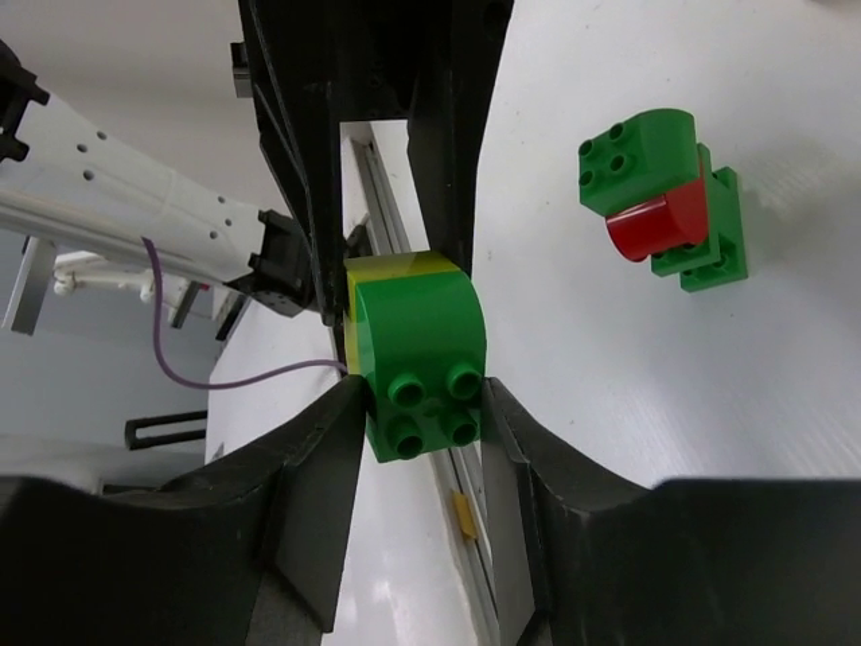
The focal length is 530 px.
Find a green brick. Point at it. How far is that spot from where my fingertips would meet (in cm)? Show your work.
Where the fingertips would meet: at (421, 387), depth ~ 14.9 cm
Green brick: at (643, 158), depth ~ 22.1 cm
Forward = object depth - fingertip depth = 22.1 - 14.9 = 7.2 cm
Right of the fingertips ~ 9.1 cm
Down from the fingertips ~ -8.7 cm
Distance = sqrt(forward**2 + right**2 + down**2) = sqrt(7.2**2 + 9.1**2 + (-8.7)**2) = 14.5 cm
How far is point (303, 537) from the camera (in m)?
0.084
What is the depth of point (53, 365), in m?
2.268
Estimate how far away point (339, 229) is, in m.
0.147
